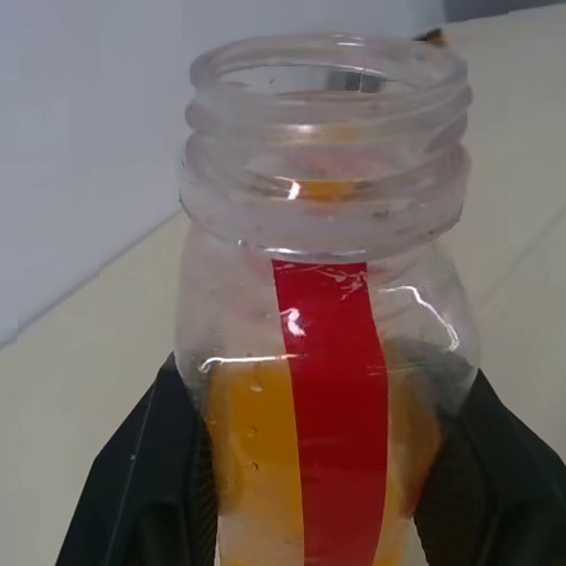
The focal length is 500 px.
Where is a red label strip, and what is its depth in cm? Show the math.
Location: (337, 369)
Edges: (298, 438), (387, 431)
Apparent size = √((387 - 298)² + (438 - 431)²) = 89 px
Physical size ≈ 1.1 cm
Distance from the camera = focal length × physical size / apparent size = 500 × 1.1 / 89 = 6.2 cm
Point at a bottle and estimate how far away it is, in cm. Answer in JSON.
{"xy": [327, 344], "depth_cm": 6.2}
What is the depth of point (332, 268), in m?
0.068
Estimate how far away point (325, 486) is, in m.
0.064
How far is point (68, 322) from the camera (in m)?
0.443
